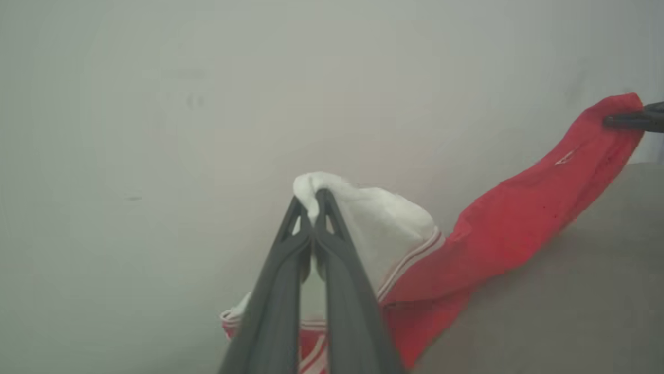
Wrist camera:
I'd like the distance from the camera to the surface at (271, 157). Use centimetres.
About 38.3 centimetres from the camera.
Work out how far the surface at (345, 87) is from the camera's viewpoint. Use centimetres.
Looks like 38.5 centimetres.
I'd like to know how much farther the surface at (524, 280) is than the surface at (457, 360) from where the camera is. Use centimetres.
The surface at (524, 280) is 6.7 centimetres farther back.
